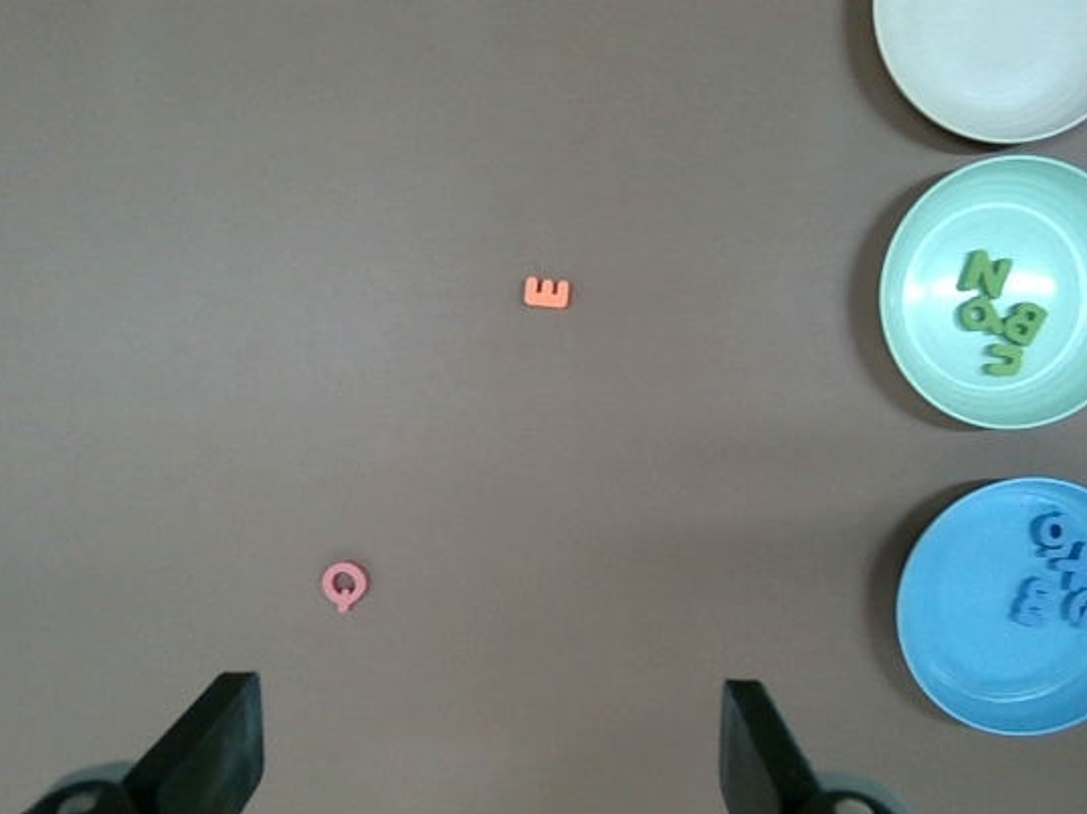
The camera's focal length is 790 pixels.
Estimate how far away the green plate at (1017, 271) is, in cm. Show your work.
True size ≈ 19.7 cm
Edge pixels: (1014, 156), (1014, 427)
Size in pixels = 427 - 156 = 271 px
Distance from the camera = focal length * true size / size in pixels = 790 * 19.7 / 271 = 57.4 cm
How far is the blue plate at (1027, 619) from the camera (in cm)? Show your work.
True size ≈ 19.7 cm
Edge pixels: (1028, 479), (1028, 734)
Size in pixels = 734 - 479 = 255 px
Distance from the camera = focal length * true size / size in pixels = 790 * 19.7 / 255 = 61.0 cm
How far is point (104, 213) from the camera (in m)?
0.580
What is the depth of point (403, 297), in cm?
58.7
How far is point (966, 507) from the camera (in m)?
0.588
